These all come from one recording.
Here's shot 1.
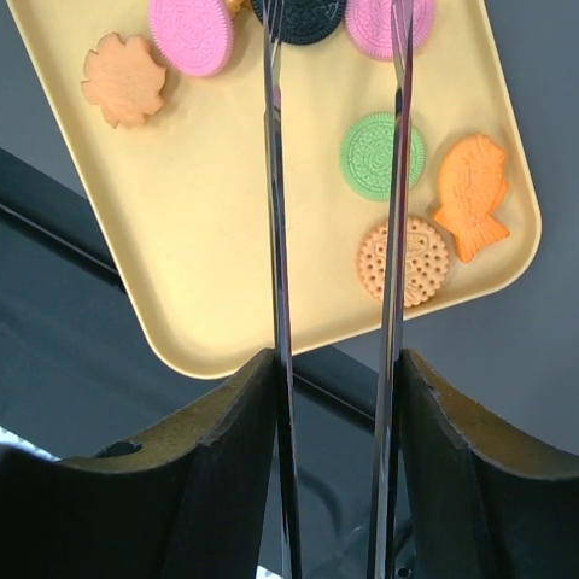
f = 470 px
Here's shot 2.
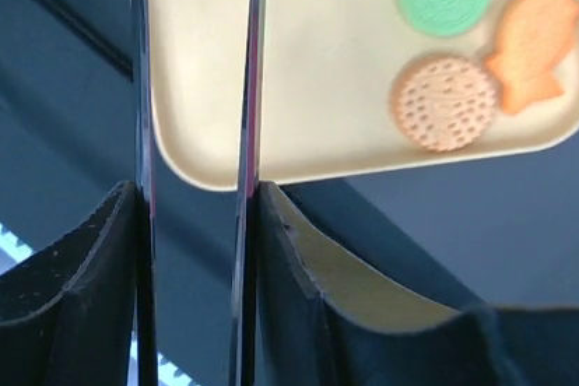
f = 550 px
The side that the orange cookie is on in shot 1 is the left.
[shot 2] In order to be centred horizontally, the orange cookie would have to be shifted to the left.
